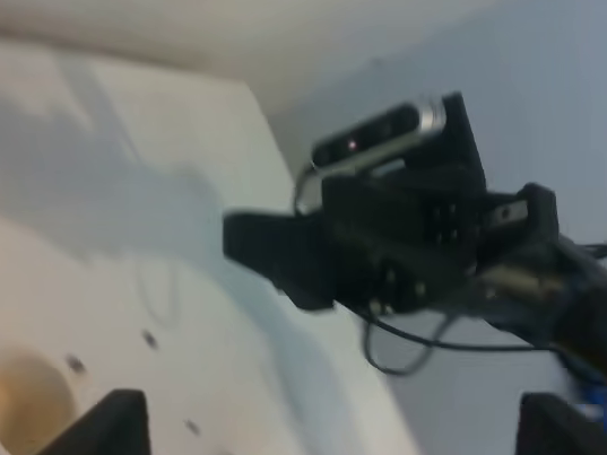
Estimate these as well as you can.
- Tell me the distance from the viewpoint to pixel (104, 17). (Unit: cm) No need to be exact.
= 49
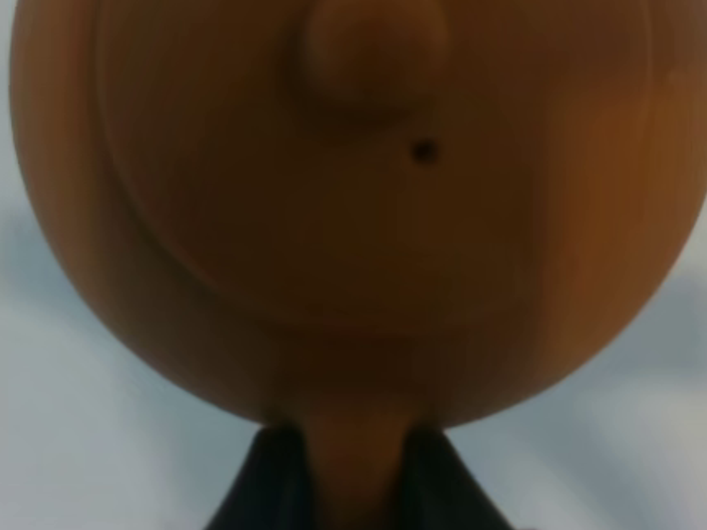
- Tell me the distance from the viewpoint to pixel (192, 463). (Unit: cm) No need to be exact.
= 29
